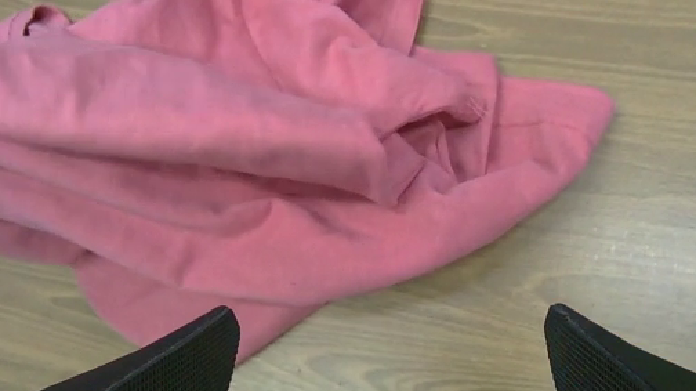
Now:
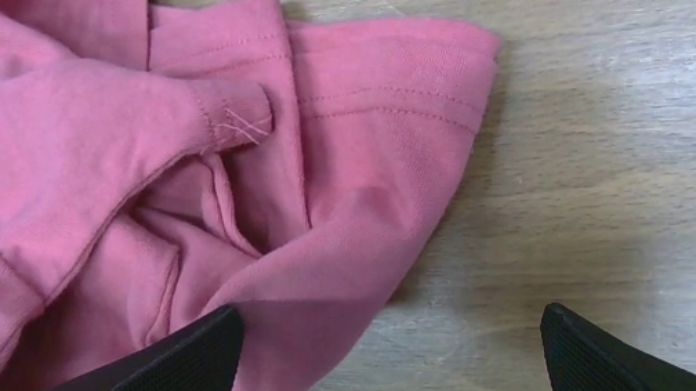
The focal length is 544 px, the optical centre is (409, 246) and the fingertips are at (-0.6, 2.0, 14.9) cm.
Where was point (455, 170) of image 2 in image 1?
[584, 159]
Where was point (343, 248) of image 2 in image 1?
[524, 178]
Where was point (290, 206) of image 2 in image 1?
[473, 166]
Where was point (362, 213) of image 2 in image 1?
[535, 164]
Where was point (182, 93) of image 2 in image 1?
[451, 80]
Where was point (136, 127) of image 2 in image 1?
[424, 89]
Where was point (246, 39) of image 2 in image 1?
[474, 72]
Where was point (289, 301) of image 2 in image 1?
[485, 200]
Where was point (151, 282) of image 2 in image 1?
[408, 168]
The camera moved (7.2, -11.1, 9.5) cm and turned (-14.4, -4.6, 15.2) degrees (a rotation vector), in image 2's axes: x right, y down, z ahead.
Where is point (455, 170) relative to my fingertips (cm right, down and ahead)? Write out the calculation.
Same point in image 1: (584, 159)
Lens distortion: small
With the camera's turn undone = (584, 159) rotated by (14.4, 4.6, -15.2) degrees = (599, -50)
Parallax in y = -50 - 170 = -220 px
Pixels from centre = -50 - 246 = -296 px
Depth = (focal length · move down - pixels from centre · move ahead) / parallax = (544 · (-11.1) - (-296) · 9.5) / (-220) = (-6038.4 - (-2812)) / (-220) = -3226.4 / (-220) = 14.7 cm
Right of the camera = (x - centre x) · depth / focal length = (455 - 409) · 14.7 / 544 = 1.2 cm
Down from the camera = (y - centre y) · depth / focal length = (170 - 246) · 14.7 / 544 = -2.1 cm
From the fingertips = (right, down, depth) - fingertips = (1.2, -2.1, 14.7) - (-0.6, 2.0, 14.9) = (1.8, -4.1, -0.2) cm
Would the fingertips close on that exact spot? no
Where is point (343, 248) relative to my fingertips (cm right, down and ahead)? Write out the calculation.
Same point in image 1: (524, 178)
Lens distortion: small
With the camera's turn undone = (524, 178) rotated by (14.4, 4.6, -15.2) degrees = (537, -8)
Parallax in y = -8 - 248 = -256 px
Pixels from centre = -8 - 246 = -254 px
Depth = (focal length · move down - pixels from centre · move ahead) / parallax = (544 · (-11.1) - (-254) · 9.5) / (-256) = (-6038.4 - (-2413)) / (-256) = -3625.4 / (-256) = 14.2 cm
Right of the camera = (x - centre x) · depth / focal length = (343 - 409) · 14.2 / 544 = -1.7 cm
Down from the camera = (y - centre y) · depth / focal length = (248 - 246) · 14.2 / 544 = 0.1 cm
From the fingertips = (right, down, depth) - fingertips = (-1.7, 0.1, 14.2) - (-0.6, 2.0, 14.9) = (-1.1, -1.9, -0.7) cm
Would the fingertips close on that exact spot? maybe
